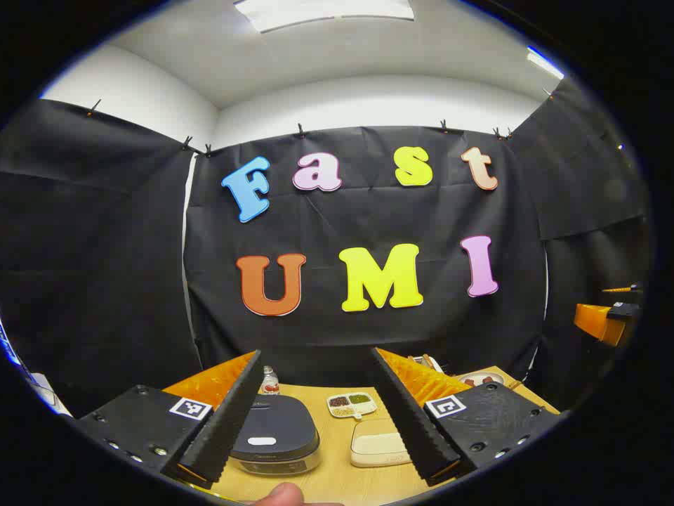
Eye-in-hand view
[INFO] estimated depth of the spot at [313, 282]: 0.884 m
[INFO] the spot at [327, 409]–the spot at [313, 282] distance: 0.547 m
[INFO] the spot at [281, 370] distance from viewpoint: 0.790 m
[INFO] the spot at [514, 249] z-depth: 0.816 m
[INFO] the spot at [154, 170] depth value: 0.706 m
